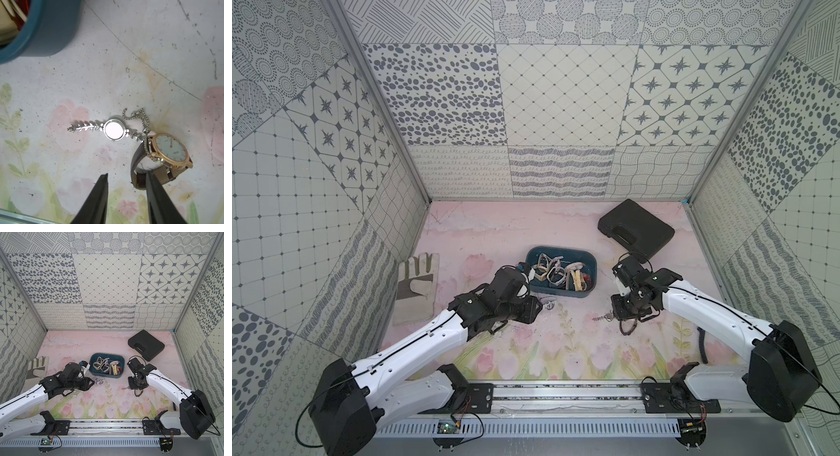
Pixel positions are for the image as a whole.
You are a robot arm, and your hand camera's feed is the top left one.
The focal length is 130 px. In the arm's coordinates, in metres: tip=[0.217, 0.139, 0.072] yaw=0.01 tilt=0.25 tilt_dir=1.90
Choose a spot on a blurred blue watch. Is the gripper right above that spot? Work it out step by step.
Blurred blue watch: pixel (114, 129)
Spot straight below the gripper: (130, 141)
Error right in the picture ≈ -0.018 m
Error up in the picture ≈ 0.016 m
Picture right, in the arm's axes = (cos(yaw), sin(yaw)) = (cos(0.01), sin(0.01)) = (1.000, 0.010)
Picture up, in the arm's axes = (-sin(yaw), cos(yaw)) = (-0.010, 1.000)
Move = error right × picture right + error up × picture up = -0.018 × (1.000, 0.010) + 0.016 × (-0.010, 1.000) = (-0.018, 0.016) m
Target = tip + move = (0.217, 0.139) + (-0.018, 0.016) = (0.199, 0.155) m
Distance to move = √((-0.018)² + 0.016²) = 0.024 m
Lined up (within 0.02 m)? 0.024 ≥ 0.02, so no
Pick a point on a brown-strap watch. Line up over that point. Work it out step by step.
Brown-strap watch: pixel (170, 150)
Spot straight below the gripper: (130, 141)
Error right in the picture ≈ 0.041 m
Error up in the picture ≈ 0.005 m, ignoring height (the point only appears below the landing spot because of the viewpoint)
Picture right, in the arm's axes = (cos(yaw), sin(yaw)) = (cos(0.01), sin(0.01)) = (1.000, 0.010)
Picture up, in the arm's axes = (-sin(yaw), cos(yaw)) = (-0.010, 1.000)
Move = error right × picture right + error up × picture up = 0.041 × (1.000, 0.010) + 0.005 × (-0.010, 1.000) = (0.041, 0.005) m
Target = tip + move = (0.217, 0.139) + (0.041, 0.005) = (0.258, 0.144) m
Distance to move = √(0.041² + 0.005²) = 0.041 m
Lined up already (within 0.02 m)? 0.041 ≥ 0.02, so no
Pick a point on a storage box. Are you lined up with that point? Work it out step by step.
Storage box: pixel (49, 33)
Spot straight below the gripper: (130, 141)
Error right in the picture ≈ -0.057 m
Error up in the picture ≈ 0.100 m
Picture right, in the arm's axes = (cos(yaw), sin(yaw)) = (cos(0.01), sin(0.01)) = (1.000, 0.010)
Picture up, in the arm's axes = (-sin(yaw), cos(yaw)) = (-0.010, 1.000)
Move = error right × picture right + error up × picture up = -0.057 × (1.000, 0.010) + 0.100 × (-0.010, 1.000) = (-0.058, 0.099) m
Target = tip + move = (0.217, 0.139) + (-0.058, 0.099) = (0.159, 0.238) m
Distance to move = √((-0.058)² + 0.099²) = 0.115 m
Lined up (within 0.02 m)? 0.115 ≥ 0.02, so no
